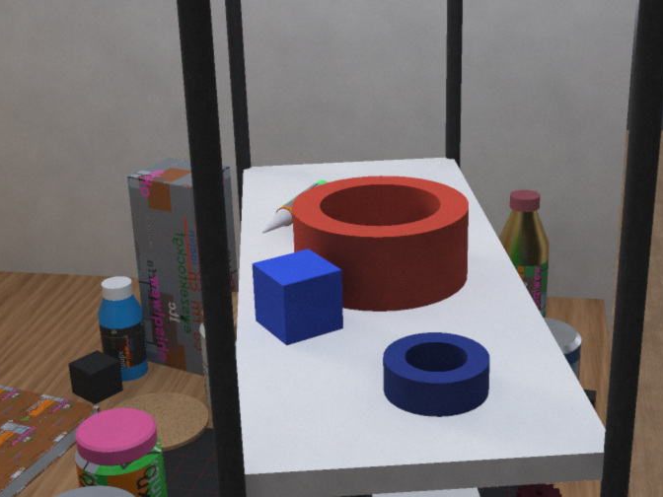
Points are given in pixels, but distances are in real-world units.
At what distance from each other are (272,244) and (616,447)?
1.051 feet

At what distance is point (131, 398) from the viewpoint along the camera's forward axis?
1044 millimetres

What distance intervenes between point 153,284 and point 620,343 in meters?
0.687

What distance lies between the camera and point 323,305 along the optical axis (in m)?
0.601

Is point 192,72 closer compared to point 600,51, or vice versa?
point 192,72

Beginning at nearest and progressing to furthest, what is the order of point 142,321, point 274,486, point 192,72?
point 192,72
point 274,486
point 142,321

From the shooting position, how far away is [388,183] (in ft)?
2.304

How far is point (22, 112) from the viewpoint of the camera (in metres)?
1.269

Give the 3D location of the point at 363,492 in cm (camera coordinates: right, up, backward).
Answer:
(1.5, -11.3, -49.1)

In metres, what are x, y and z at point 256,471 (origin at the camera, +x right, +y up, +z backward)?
(-0.034, -0.102, -0.485)

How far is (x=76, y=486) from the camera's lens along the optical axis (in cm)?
91.8

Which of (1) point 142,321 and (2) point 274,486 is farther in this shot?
(1) point 142,321

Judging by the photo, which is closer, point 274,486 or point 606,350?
point 274,486

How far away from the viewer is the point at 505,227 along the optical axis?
1085 mm

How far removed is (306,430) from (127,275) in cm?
85.1

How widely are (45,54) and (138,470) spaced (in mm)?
634

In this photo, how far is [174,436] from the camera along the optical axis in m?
0.979

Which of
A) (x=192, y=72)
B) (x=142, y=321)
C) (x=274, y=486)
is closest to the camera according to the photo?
(x=192, y=72)

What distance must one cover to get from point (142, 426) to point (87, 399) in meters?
0.281

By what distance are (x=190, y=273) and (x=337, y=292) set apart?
46.6cm

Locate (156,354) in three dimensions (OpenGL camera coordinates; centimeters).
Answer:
(-18.3, -11.1, -111.3)

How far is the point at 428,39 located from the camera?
1.151m

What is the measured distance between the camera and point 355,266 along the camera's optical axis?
62.6 centimetres
